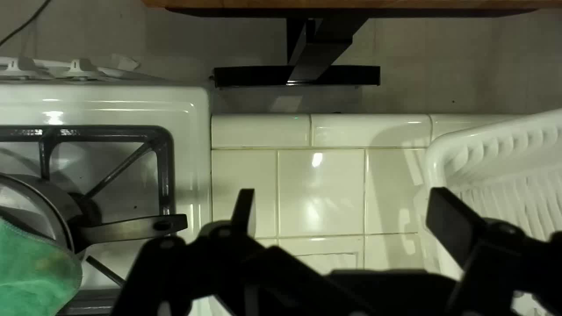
<question>depth from camera for the tiled countertop @ x=321, y=193
No need to be exact. Reply in plain English.</question>
<answer>I'd estimate 0.41 meters.</answer>
<question>Does the camera see the pot @ x=55, y=200 from a shorter distance than the point at x=540, y=84?</question>
<answer>yes</answer>
<question>What's the camera's distance to the towel @ x=34, y=272? No need to be exact. Reply in plain English.</question>
<answer>0.28 meters.</answer>
<question>the point at x=540, y=152 vs the point at x=524, y=56, which is further away
Reply in plain English.</question>
<answer>Farther: the point at x=524, y=56</answer>
<question>Can you tell how far the point at x=502, y=199 is from the camera? No need to be exact. Reply in plain English.</question>
<answer>0.41 meters, roughly.</answer>
<question>Please report the distance between the lens and the point at x=79, y=274. No need to be exact. Reply in plain English.</question>
<answer>The point at x=79, y=274 sits about 0.30 meters away.</answer>
<question>Quick one: how much further out is the point at x=515, y=47 than the point at x=281, y=216? No need to be exact. Reply in plain English.</question>
<answer>Around 0.93 meters deeper.</answer>
